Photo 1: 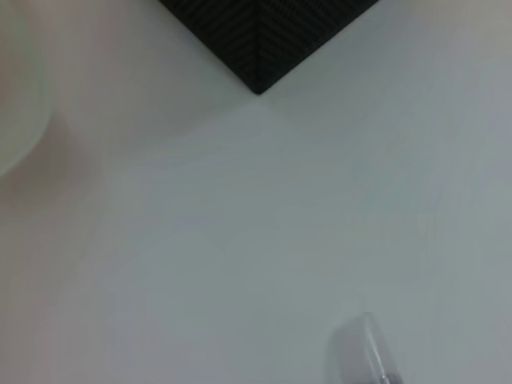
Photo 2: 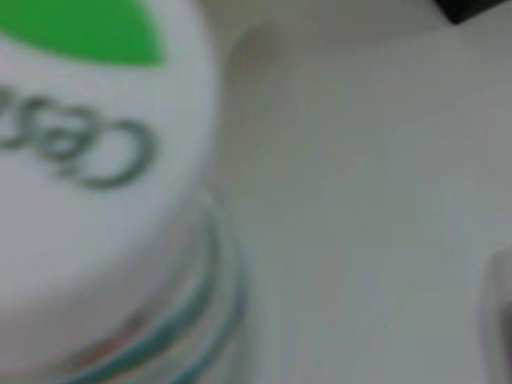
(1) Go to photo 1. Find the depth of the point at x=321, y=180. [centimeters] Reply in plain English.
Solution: Maybe 23 centimetres.
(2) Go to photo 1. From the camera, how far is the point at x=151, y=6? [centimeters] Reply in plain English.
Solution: It's roughly 25 centimetres from the lens.
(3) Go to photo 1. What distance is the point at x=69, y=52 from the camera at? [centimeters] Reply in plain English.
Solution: 25 centimetres from the camera.
